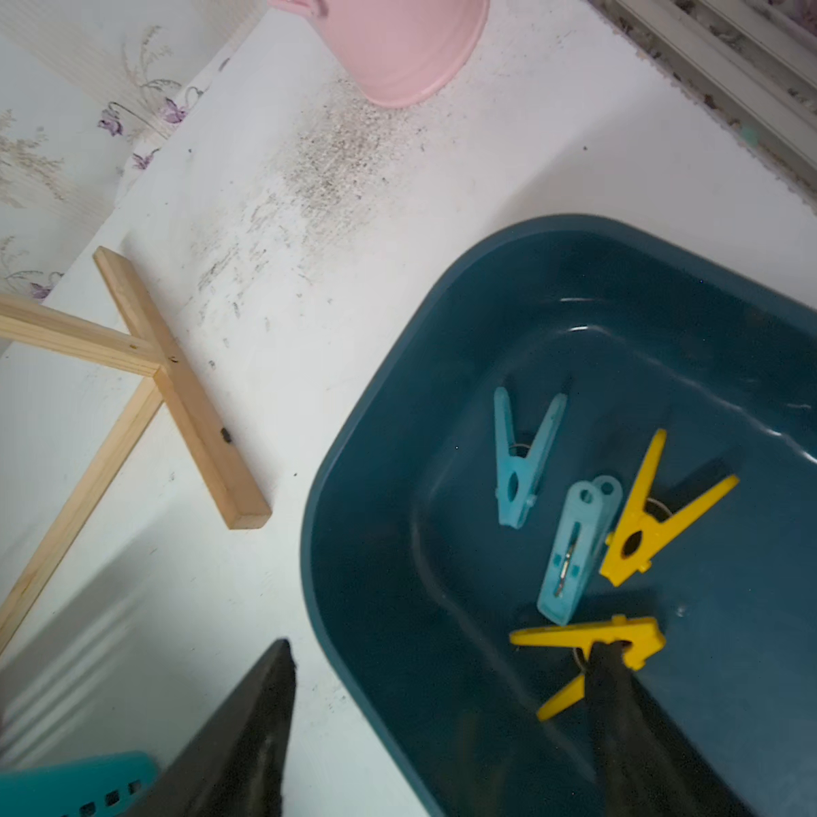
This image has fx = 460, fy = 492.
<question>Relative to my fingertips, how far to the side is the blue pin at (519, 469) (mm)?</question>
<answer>right: 34 mm</answer>
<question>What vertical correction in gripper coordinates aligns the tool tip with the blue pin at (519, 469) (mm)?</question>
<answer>down: 21 mm</answer>
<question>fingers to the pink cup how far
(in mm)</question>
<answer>286 mm</answer>
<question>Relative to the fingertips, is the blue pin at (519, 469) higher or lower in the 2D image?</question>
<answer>higher</answer>
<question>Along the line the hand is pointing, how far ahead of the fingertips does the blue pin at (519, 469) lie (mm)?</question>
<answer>99 mm</answer>
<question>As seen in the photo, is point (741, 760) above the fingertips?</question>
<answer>no</answer>
